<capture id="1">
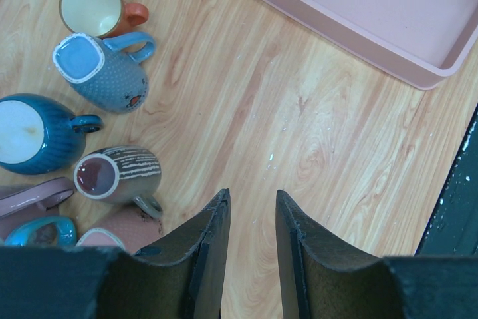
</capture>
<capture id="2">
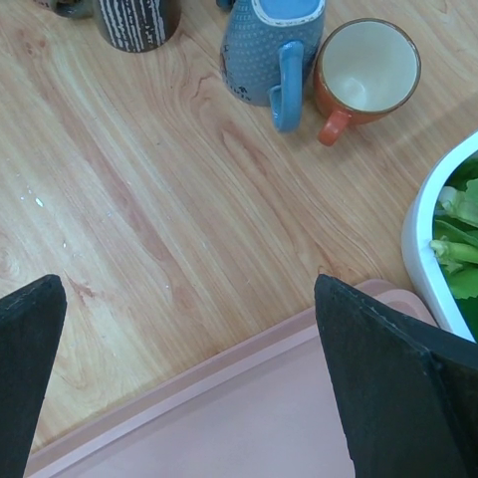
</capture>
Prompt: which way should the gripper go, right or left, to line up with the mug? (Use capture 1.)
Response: left

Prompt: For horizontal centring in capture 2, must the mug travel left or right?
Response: left

